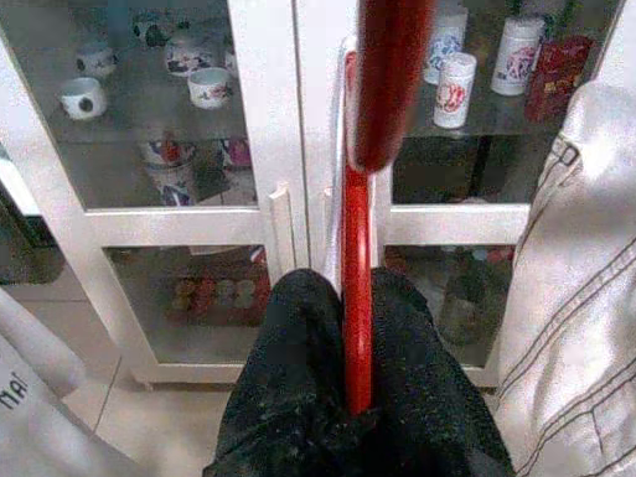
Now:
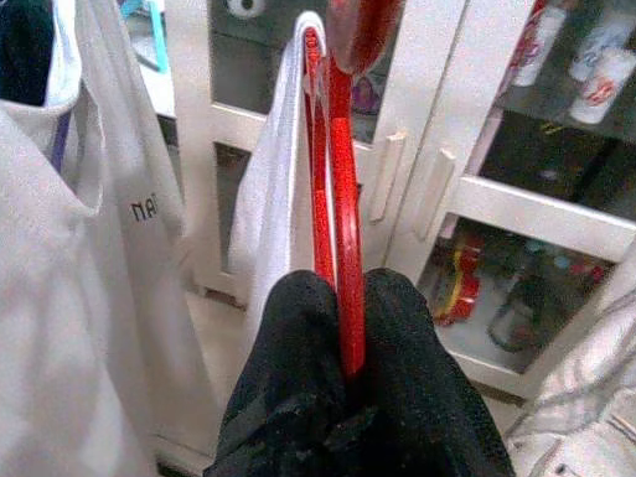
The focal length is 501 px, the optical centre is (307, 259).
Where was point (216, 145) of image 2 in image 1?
[105, 250]
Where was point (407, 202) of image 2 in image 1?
[312, 251]
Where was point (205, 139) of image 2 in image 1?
[91, 247]
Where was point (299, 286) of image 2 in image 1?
on the gripper
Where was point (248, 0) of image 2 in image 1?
[87, 102]
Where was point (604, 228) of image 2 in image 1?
[504, 216]
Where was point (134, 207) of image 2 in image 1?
[0, 398]
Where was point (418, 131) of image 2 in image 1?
[298, 182]
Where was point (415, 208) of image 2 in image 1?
[322, 254]
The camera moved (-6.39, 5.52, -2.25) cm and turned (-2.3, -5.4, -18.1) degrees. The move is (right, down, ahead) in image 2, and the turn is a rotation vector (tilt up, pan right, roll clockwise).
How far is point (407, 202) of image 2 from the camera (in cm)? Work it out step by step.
In image 1: (312, 251)
Lens distortion: small
Corrected for the turn = (312, 251) rotated by (2.3, 5.4, 18.1) degrees = (364, 240)
Parallax in x = 364 - 407 = -43 px
Pixels from centre = 364 - 307 = 57 px
Depth = (focal length * move right - pixels from centre * move ahead) / parallax = (501 * (-6.39) - 57 * (-2.25)) / (-43) = (-3201.39 - (-128.25)) / (-43) = -3073.14 / (-43) = 71.5 cm
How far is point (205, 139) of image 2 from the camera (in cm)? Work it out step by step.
In image 1: (91, 247)
Lens distortion: small
Corrected for the turn = (91, 247) rotated by (2.3, 5.4, 18.1) degrees = (160, 171)
Parallax in x = 160 - 205 = -45 px
Pixels from centre = 160 - 307 = -147 px
Depth = (focal length * move right - pixels from centre * move ahead) / parallax = (501 * (-6.39) - (-147) * (-2.25)) / (-45) = (-3201.39 - 330.75) / (-45) = -3532.14 / (-45) = 78.5 cm
